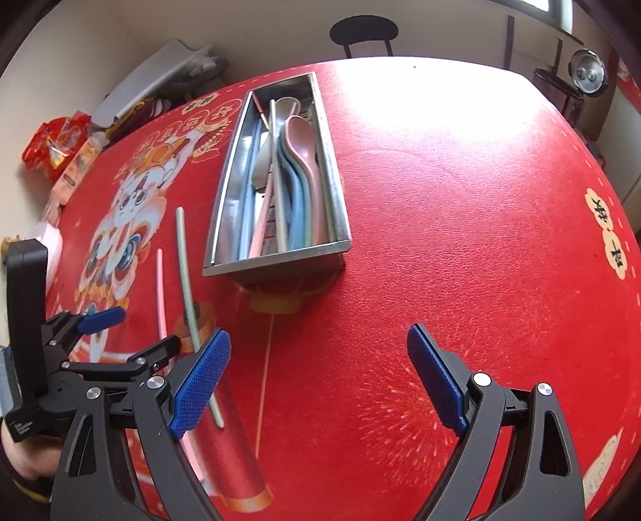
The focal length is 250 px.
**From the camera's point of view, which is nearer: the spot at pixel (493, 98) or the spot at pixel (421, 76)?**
The spot at pixel (493, 98)

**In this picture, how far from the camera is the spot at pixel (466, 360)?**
12.7 centimeters

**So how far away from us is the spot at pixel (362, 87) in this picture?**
28.3 centimeters

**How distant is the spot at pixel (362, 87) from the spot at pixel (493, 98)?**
20.2 centimeters

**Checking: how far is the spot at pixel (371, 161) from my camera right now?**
21.2 centimeters

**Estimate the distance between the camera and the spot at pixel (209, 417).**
14.7 centimeters

